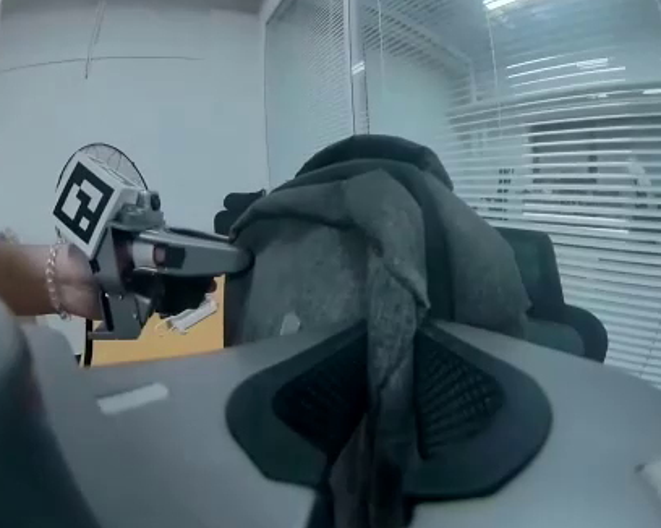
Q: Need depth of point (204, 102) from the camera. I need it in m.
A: Roughly 1.493 m.
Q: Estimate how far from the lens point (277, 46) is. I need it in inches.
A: About 46.6 in from the camera.
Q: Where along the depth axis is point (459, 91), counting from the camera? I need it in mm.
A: The depth is 424 mm.
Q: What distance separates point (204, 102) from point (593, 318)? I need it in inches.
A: My estimate is 86.8 in.
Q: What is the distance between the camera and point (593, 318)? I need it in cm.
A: Approximately 27.1 cm.
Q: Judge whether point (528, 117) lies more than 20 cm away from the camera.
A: Yes
